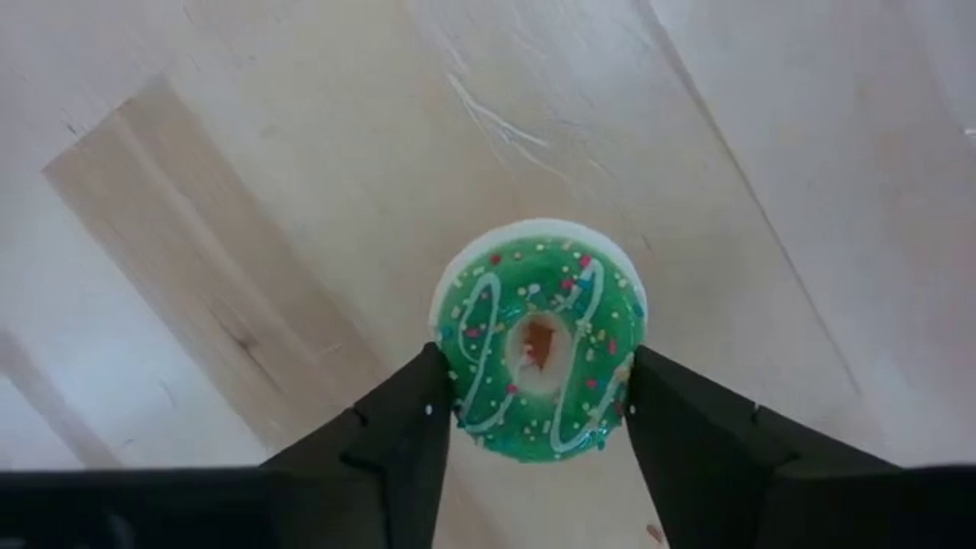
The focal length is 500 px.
The small green-iced donut is roughly 1.6 in across.
The estimated depth of the small green-iced donut from the camera is 3.8 in.
